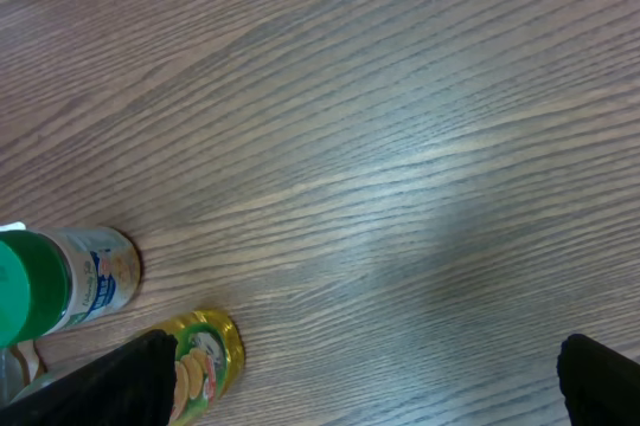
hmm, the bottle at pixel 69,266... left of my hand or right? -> Left
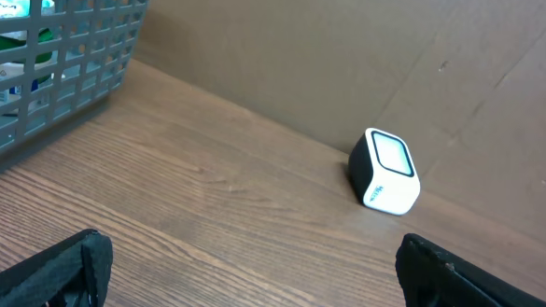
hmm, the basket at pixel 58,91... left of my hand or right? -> Left
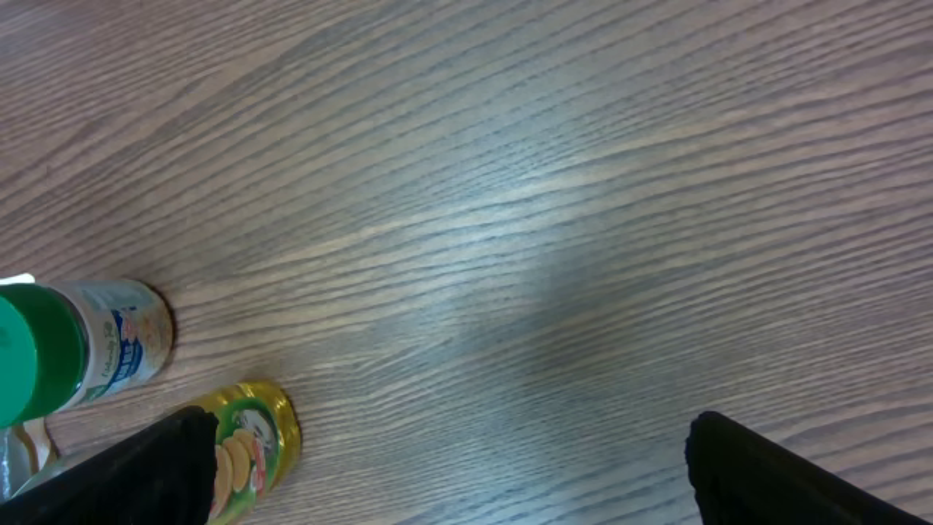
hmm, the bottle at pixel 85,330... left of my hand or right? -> Left
